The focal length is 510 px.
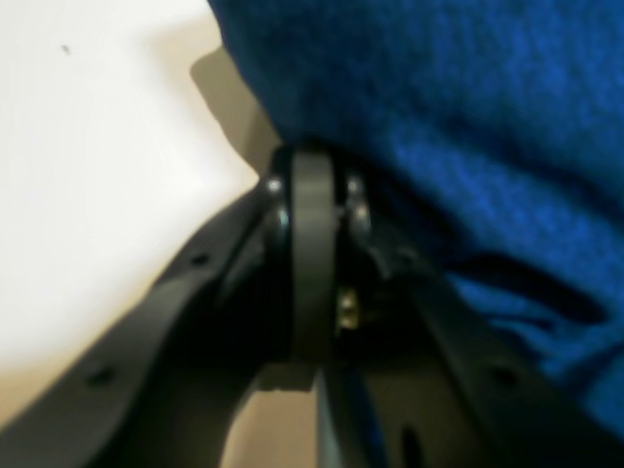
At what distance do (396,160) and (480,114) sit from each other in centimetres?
1.8

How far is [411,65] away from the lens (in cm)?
9.3

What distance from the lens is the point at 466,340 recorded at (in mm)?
70

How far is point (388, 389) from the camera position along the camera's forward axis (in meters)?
0.09

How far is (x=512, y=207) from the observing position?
0.335 feet

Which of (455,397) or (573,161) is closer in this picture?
(455,397)

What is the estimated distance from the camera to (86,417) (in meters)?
0.06

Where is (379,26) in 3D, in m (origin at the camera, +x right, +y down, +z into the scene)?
(0.012, -0.038, 0.091)

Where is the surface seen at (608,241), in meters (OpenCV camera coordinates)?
(0.062, 0.001, 0.107)

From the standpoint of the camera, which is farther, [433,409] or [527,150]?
[527,150]

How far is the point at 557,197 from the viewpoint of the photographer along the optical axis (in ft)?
0.34

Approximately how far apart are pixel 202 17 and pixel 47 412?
0.351ft

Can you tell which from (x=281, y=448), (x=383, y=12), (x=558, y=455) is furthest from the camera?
(x=281, y=448)

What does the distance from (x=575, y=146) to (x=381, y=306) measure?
49 millimetres

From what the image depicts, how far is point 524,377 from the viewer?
65 mm

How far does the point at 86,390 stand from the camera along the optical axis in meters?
0.06

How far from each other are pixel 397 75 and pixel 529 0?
0.03 meters

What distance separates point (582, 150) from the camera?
98 mm

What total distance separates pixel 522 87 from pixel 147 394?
0.263ft

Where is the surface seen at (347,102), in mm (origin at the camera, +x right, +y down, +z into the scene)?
(7, -26, 100)

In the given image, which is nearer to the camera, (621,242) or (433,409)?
(433,409)

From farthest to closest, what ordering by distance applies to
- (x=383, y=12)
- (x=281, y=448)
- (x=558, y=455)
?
(x=281, y=448) → (x=383, y=12) → (x=558, y=455)

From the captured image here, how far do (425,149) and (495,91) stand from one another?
16mm
